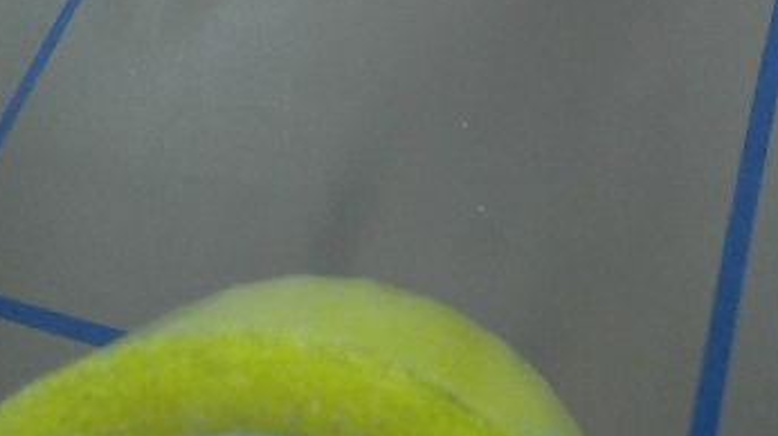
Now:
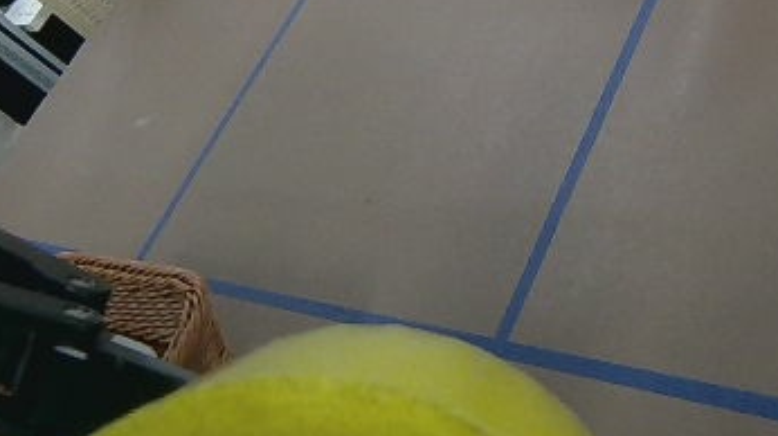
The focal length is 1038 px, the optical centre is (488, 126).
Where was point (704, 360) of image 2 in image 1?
[115, 304]
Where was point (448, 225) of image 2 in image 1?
out of view
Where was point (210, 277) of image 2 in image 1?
out of view
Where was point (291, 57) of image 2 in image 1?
out of view
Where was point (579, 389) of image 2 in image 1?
out of view
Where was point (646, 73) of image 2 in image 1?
out of view
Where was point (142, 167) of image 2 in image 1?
out of view
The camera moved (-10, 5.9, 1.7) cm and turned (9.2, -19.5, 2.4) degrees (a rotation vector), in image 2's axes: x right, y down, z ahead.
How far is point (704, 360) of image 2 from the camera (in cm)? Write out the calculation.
Match in image 1: (115, 304)
Lens distortion: small
Corrected for the turn = (115, 304) rotated by (-9.2, 19.5, -2.4) degrees = (487, 475)
Shift in x = 487 − 704 = -217 px
Pixels from centre = 487 − 488 = -1 px
Depth = (focal length × move right − pixels from centre × move ahead) / shift = (1038 × (-10) − (-1) × 1.7) / (-217) = (-10380 − (-1.7)) / (-217) = -10378.3 / (-217) = 47.8 cm
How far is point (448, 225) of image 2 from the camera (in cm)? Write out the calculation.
Match in image 1: out of view, so can't triangulate
Depth by eye ≈ 64.3 cm
